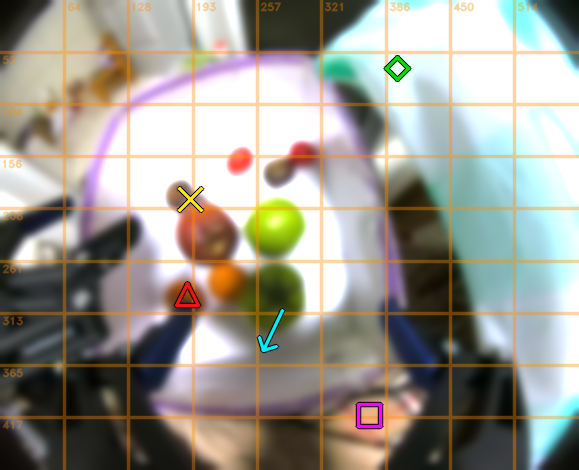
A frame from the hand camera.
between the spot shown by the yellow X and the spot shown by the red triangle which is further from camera spot shown by the yellow X
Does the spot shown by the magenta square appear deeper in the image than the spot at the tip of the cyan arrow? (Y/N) N.
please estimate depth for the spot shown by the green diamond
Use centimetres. 5.8
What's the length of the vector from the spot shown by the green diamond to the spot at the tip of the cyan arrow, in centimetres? 23.9
